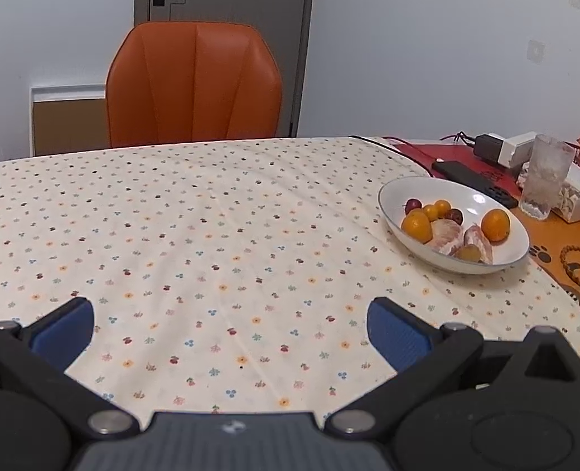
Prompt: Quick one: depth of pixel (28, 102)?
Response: 163.6 centimetres

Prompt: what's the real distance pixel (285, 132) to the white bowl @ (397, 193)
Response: 186.3 centimetres

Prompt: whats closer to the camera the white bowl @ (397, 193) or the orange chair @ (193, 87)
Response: The white bowl

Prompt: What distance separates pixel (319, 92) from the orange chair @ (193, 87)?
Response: 105.1 centimetres

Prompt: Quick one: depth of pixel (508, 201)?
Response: 63.9 centimetres

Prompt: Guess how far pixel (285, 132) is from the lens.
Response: 232.7 centimetres

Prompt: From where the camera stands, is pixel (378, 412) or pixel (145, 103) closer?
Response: Pixel (378, 412)

